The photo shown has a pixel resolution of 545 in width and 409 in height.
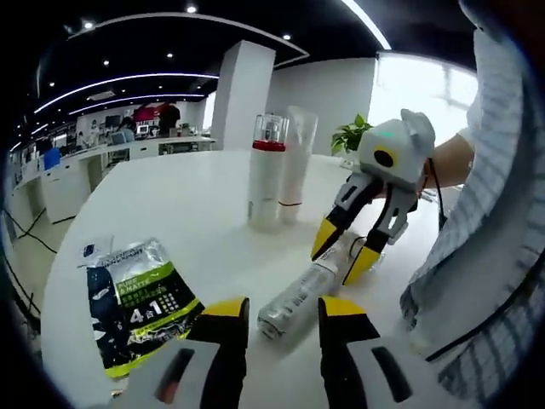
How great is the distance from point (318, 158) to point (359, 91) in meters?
1.74

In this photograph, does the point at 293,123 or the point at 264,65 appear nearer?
the point at 293,123

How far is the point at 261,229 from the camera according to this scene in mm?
268

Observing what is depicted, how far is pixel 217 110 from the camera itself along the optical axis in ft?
7.61

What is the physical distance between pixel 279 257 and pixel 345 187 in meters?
0.12

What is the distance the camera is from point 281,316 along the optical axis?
0.382ft

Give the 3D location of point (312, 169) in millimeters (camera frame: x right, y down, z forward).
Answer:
(145, -203, 787)

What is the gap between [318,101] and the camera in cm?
249.5

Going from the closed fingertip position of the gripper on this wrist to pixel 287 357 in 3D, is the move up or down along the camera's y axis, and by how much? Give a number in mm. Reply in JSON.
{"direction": "down", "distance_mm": 61}

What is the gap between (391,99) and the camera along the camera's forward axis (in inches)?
66.31

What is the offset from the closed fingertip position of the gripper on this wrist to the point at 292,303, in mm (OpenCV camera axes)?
(12, 18, 3)

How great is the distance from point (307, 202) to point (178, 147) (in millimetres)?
2847

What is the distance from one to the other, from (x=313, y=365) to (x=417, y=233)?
39.9 centimetres

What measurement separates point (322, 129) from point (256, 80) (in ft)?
4.27

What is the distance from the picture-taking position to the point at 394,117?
1731mm

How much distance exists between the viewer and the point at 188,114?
14.123 feet

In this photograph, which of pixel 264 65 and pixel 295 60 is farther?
pixel 295 60

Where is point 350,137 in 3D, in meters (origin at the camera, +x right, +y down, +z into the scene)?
(0.461, -0.507, 1.037)

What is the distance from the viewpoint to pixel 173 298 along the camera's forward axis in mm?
133

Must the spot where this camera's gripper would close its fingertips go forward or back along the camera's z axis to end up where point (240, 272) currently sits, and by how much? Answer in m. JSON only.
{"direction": "forward", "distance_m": 0.064}

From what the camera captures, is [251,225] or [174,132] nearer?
[251,225]

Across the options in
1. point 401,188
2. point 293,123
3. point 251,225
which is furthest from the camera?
point 251,225

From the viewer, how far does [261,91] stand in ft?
7.47

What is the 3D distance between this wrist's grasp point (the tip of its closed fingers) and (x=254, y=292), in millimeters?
55

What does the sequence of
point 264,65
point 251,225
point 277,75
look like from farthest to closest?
point 277,75 → point 264,65 → point 251,225

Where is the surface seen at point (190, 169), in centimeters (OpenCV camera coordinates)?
(-31.0, -15.9, 55.3)

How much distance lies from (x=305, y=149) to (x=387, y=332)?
0.870 ft
